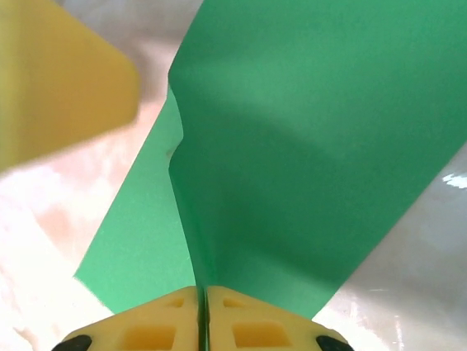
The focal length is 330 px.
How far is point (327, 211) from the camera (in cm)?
11.0
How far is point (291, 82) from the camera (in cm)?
11.1
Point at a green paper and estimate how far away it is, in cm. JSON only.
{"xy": [319, 87], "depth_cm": 10.7}
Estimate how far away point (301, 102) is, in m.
0.110
